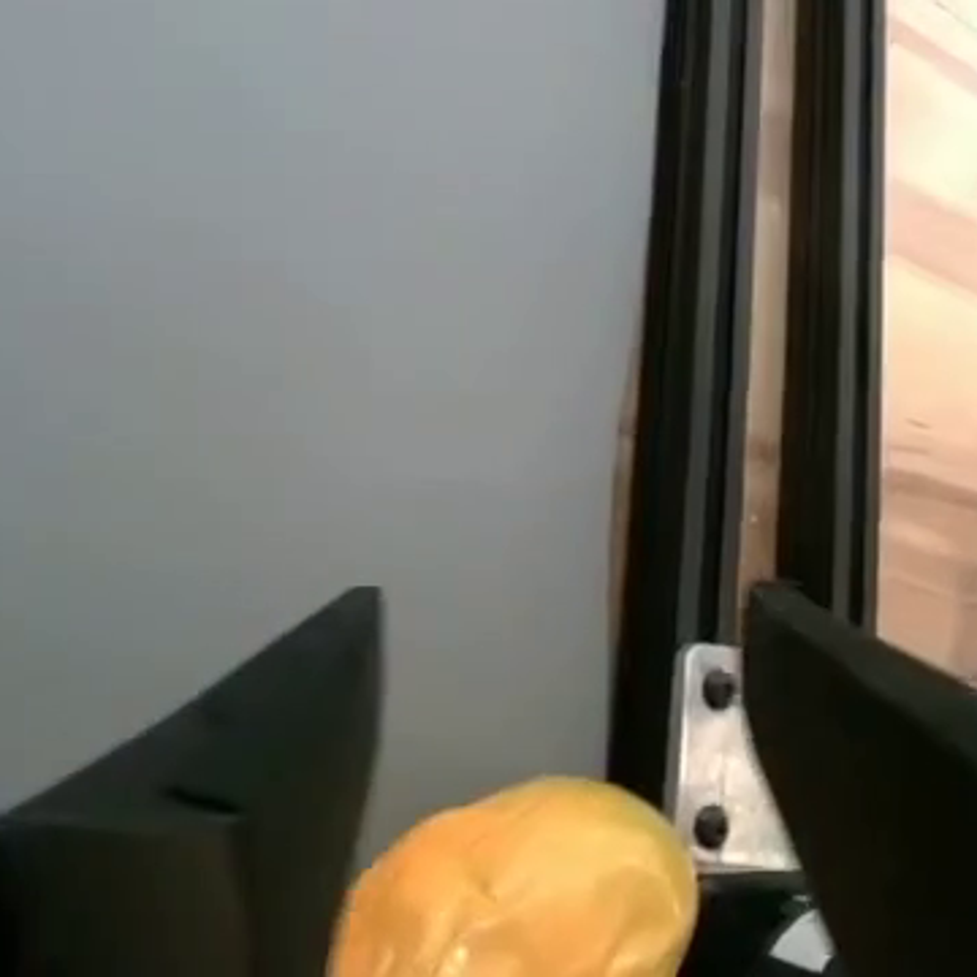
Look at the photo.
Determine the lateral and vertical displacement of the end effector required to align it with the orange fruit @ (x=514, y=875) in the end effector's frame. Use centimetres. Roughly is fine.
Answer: left 1 cm, down 6 cm
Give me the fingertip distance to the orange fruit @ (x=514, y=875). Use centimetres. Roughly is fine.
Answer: 7 cm
